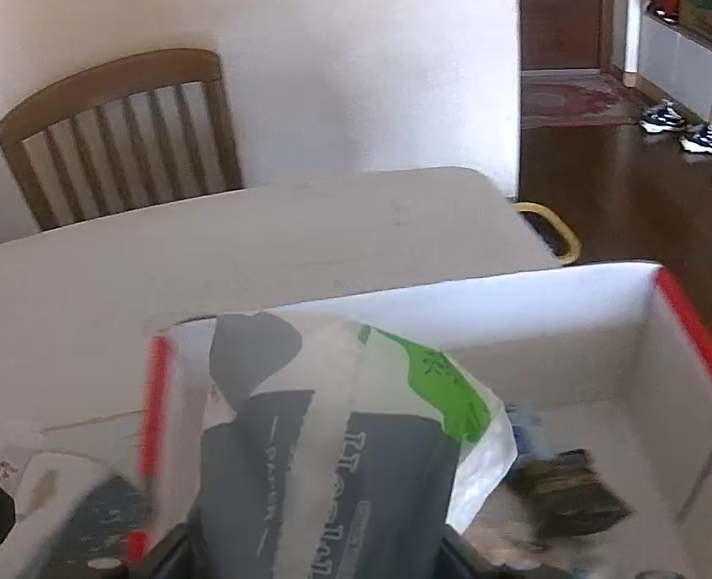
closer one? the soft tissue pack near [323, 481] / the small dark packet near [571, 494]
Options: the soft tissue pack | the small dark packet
the soft tissue pack
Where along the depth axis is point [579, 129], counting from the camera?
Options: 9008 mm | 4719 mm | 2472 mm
2472 mm
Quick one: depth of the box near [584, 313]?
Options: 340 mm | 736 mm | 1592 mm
340 mm
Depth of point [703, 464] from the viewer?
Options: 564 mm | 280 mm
280 mm
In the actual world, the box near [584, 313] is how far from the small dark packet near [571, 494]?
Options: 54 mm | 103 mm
103 mm
